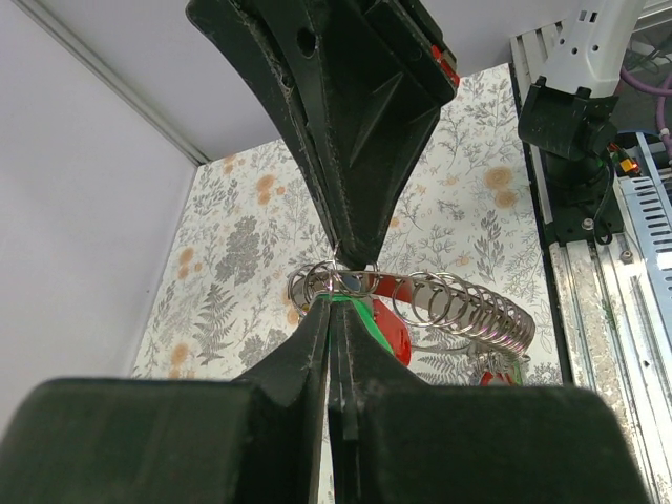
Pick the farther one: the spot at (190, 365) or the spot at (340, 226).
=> The spot at (190, 365)
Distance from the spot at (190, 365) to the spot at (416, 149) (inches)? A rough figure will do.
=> 25 inches
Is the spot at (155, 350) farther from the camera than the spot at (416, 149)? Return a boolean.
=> True
